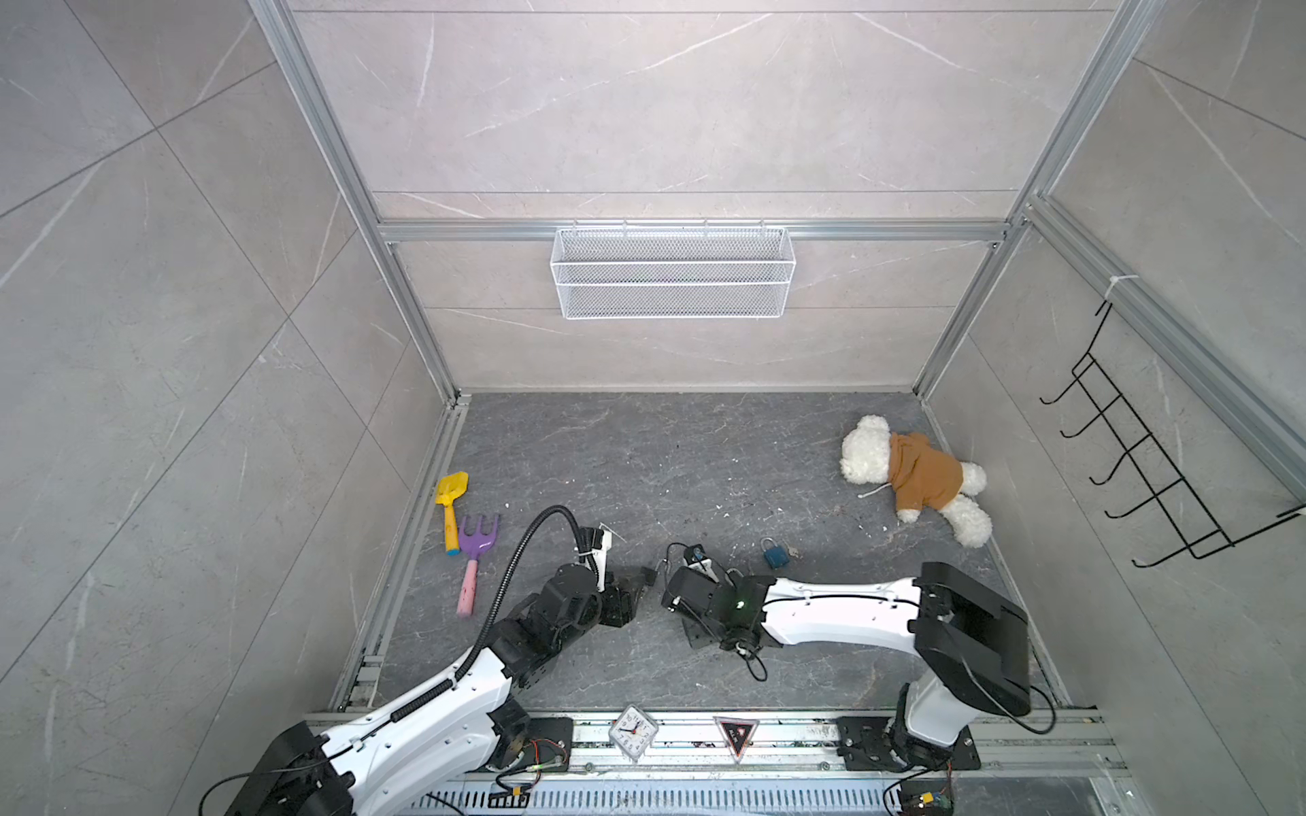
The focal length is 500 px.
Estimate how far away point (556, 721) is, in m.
0.760
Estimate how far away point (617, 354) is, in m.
1.181
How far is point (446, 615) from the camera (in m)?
0.881
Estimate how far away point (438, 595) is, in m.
0.906
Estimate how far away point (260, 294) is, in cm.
69.3
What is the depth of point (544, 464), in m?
1.095
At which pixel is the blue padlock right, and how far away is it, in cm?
(777, 557), 94.4 cm
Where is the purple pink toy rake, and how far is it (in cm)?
(481, 542), 95.7 cm
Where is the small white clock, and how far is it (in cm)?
(634, 732), 74.6 cm
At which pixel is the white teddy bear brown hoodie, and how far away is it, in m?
(920, 475), 0.978 m
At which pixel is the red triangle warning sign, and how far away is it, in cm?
(737, 732), 75.3 cm
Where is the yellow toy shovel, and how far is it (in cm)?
(452, 487), 103.3 cm
